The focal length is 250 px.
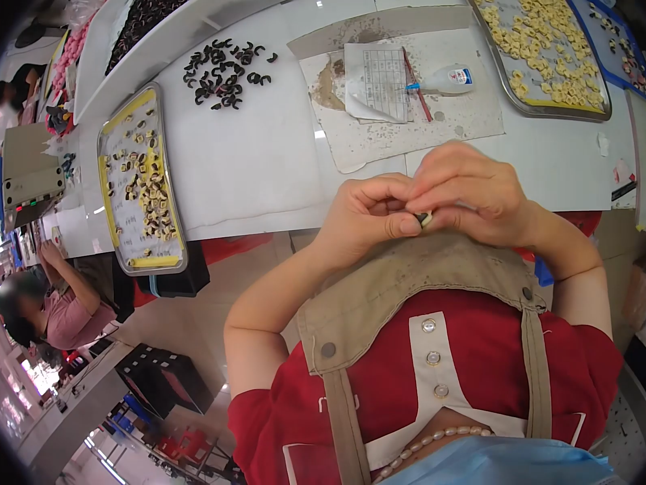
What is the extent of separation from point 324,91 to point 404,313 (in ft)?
0.867

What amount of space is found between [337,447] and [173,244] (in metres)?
0.400

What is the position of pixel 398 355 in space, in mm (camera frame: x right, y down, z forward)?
(64, 96, 188)

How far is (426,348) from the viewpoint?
185 mm

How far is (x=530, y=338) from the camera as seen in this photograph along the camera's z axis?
0.132 m

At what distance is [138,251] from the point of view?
0.419 meters

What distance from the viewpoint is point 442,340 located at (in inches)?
7.22

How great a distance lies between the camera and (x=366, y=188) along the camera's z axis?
202mm

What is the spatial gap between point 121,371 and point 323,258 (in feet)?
9.112

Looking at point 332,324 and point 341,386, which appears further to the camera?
point 332,324

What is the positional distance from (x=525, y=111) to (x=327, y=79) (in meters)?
0.259

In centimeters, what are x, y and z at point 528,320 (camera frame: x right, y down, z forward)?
(16.6, 6.3, 14.1)

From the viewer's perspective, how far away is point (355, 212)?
21.0 cm

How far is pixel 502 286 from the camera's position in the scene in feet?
0.507

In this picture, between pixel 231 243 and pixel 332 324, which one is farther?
pixel 231 243

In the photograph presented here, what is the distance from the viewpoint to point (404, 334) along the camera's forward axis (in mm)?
197

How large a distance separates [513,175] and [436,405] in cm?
17.9

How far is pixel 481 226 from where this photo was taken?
16.9cm

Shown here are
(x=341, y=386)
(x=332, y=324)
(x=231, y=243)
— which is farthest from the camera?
(x=231, y=243)

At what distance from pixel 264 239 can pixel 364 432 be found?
0.960m

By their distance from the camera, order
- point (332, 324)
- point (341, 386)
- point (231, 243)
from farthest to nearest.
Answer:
point (231, 243)
point (332, 324)
point (341, 386)

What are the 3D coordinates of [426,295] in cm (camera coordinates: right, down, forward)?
(9.0, 4.6, 20.0)
